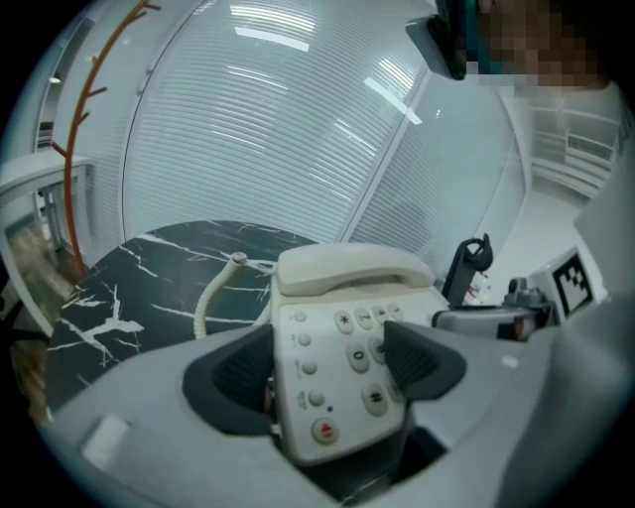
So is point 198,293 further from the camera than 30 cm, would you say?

nope

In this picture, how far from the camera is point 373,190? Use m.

roughly 0.616 m

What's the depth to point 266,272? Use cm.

roughly 33.8 cm

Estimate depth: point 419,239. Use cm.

roughly 82.6 cm

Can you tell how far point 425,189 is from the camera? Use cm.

roughly 66.7 cm

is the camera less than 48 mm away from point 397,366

nope

